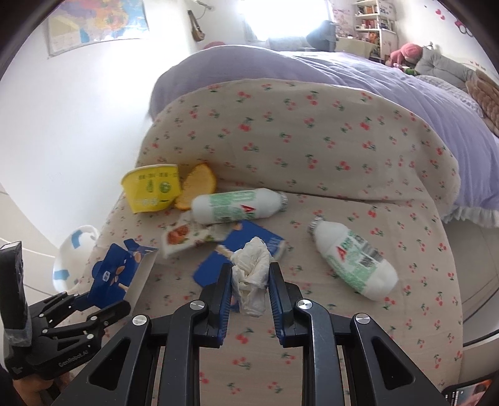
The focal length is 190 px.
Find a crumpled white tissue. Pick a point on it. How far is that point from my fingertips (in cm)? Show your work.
Where the fingertips would meet: pixel (252, 272), depth ≈ 12.9 cm
Crumpled white tissue: pixel (253, 275), depth ≈ 11.2 cm
Ahead = object depth - fingertip depth = 11.2 - 12.9 = -1.7 cm
Right of the fingertips ≈ 0.0 cm
Down from the fingertips ≈ -0.3 cm
Total distance = sqrt(ahead^2 + right^2 + down^2) = sqrt((-1.7)^2 + 0.0^2 + (-0.3)^2) = 1.7 cm
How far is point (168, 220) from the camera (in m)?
0.279
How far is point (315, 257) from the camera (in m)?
0.205
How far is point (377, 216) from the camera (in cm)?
21.6
